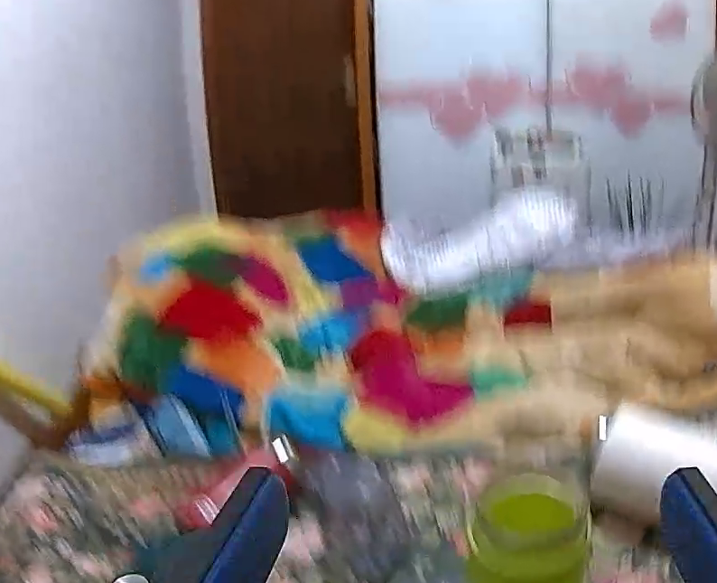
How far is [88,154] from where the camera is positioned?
190.2 cm

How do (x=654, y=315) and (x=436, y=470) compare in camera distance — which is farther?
(x=654, y=315)

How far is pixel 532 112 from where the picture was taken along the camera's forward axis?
2.12 metres

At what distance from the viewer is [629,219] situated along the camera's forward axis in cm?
219.3

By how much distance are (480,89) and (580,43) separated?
46.1cm

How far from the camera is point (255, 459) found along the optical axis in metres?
0.47

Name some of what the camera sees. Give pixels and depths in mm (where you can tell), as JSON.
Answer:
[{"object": "white cup", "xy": [651, 448], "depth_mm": 378}, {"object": "patchwork quilt", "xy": [384, 343], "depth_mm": 842}, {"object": "clear cup", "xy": [352, 511]}]

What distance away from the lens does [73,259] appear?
1.81 metres

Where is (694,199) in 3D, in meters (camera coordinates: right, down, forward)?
(1.458, -0.436, 2.108)

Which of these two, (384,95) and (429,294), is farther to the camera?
(384,95)

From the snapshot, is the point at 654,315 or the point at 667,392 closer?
the point at 667,392

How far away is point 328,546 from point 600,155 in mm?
2157

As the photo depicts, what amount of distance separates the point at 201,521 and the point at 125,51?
2.29 m

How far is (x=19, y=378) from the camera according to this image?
137.1cm

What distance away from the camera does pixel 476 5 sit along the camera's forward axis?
200.1cm

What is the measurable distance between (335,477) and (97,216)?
192.6 cm

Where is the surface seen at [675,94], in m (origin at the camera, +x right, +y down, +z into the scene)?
(1.303, -0.878, 1.991)

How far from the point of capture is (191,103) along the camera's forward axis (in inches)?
111.90
